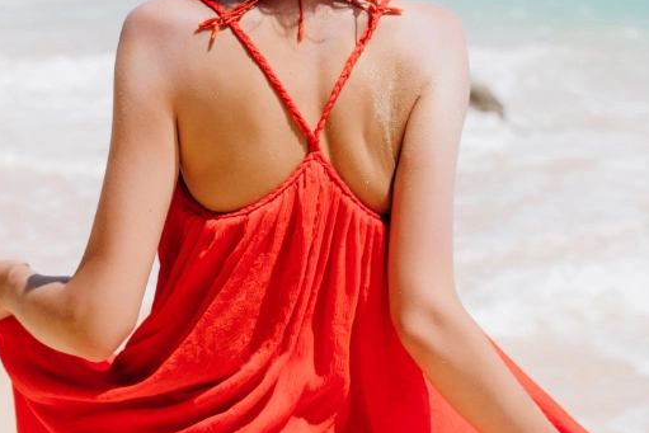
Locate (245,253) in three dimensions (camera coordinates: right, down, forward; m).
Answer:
(-0.11, 0.05, 1.74)

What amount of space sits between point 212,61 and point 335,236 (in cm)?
31

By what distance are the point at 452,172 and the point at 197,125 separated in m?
0.36

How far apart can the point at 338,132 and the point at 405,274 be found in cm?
22

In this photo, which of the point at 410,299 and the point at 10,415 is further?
the point at 10,415

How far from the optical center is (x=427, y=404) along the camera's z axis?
6.00ft

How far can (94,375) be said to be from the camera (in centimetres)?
193

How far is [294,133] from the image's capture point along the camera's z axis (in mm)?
1693

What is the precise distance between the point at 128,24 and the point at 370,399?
65 centimetres

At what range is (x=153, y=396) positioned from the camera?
72.1 inches

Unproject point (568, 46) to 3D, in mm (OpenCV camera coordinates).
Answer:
(2200, -1538, 10987)

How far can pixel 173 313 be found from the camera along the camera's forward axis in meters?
1.83

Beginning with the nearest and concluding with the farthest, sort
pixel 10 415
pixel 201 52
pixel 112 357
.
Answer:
pixel 201 52 → pixel 112 357 → pixel 10 415

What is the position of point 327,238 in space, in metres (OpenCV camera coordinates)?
(0.00, 0.03, 1.74)

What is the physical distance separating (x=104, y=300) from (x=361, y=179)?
393mm

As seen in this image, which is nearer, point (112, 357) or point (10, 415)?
point (112, 357)

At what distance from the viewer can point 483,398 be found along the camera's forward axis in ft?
5.47

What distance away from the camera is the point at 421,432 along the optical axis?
5.96ft

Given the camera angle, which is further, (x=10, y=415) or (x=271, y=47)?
(x=10, y=415)

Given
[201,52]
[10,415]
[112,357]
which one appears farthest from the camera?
[10,415]

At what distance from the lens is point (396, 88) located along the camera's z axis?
5.52ft

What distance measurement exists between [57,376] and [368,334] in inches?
20.5

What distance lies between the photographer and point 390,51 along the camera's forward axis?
1.69 meters
